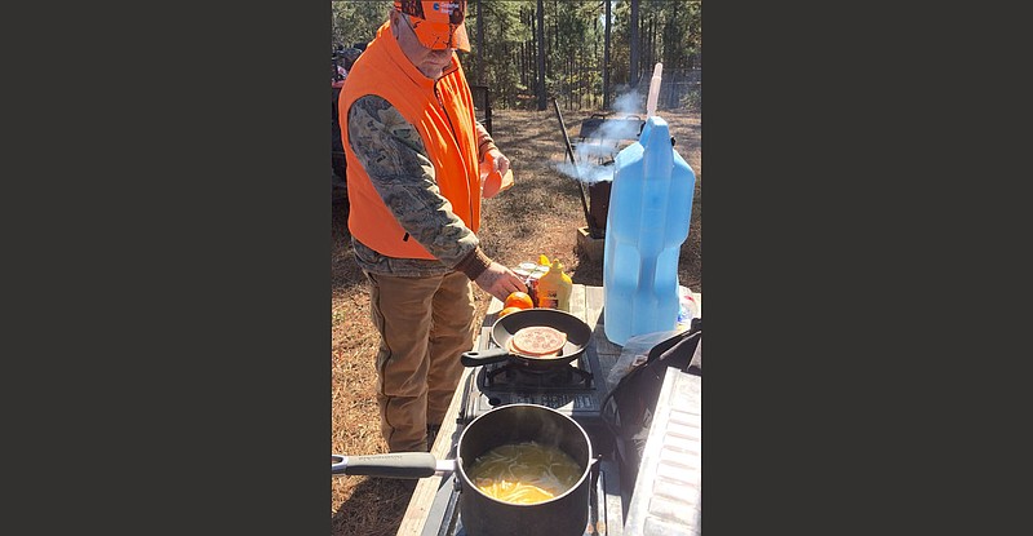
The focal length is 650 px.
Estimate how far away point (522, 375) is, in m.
1.71
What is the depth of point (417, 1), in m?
1.61
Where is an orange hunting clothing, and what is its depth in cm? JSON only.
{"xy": [424, 153], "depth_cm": 175.2}
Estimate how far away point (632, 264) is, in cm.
205.5
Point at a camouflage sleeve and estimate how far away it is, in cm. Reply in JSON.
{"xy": [407, 178], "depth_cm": 171.4}
